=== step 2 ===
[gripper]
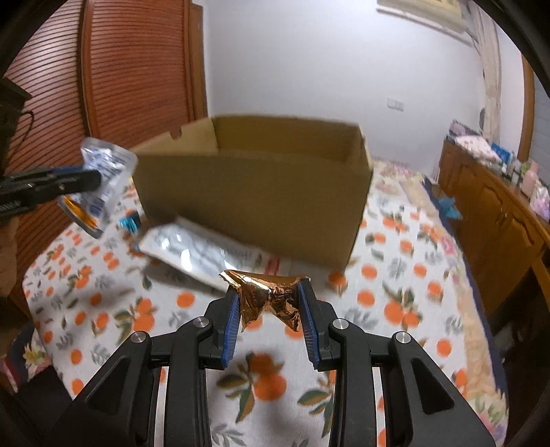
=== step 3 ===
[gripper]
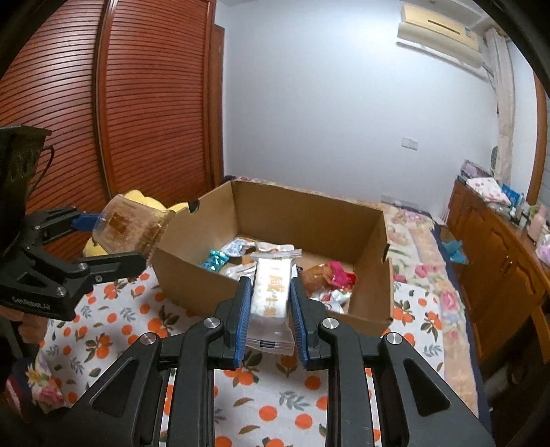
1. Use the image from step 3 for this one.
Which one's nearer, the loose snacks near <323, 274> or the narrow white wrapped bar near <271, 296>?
Should be the narrow white wrapped bar.
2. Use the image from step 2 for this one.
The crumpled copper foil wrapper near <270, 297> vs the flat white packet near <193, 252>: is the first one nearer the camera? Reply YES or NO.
YES
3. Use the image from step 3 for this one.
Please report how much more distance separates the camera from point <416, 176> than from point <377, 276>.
Around 140.7 centimeters deeper.
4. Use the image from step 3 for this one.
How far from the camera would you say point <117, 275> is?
I'd estimate 11.2 centimeters.
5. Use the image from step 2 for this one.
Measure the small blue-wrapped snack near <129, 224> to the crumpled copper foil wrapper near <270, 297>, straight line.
Estimated: 26.4 centimeters.
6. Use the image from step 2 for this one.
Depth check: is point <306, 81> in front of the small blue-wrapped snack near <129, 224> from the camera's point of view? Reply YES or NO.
NO
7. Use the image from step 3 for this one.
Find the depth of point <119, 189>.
It's about 73.9 centimeters away.
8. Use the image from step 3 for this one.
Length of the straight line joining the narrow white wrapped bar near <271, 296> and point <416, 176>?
It comes to 215.9 centimeters.
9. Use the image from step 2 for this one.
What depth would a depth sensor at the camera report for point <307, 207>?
19.1 centimeters, roughly.
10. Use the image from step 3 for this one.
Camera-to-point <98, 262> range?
Looks like 10.4 centimeters.
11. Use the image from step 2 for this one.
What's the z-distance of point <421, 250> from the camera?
Point <421, 250> sits about 24.4 centimeters away.
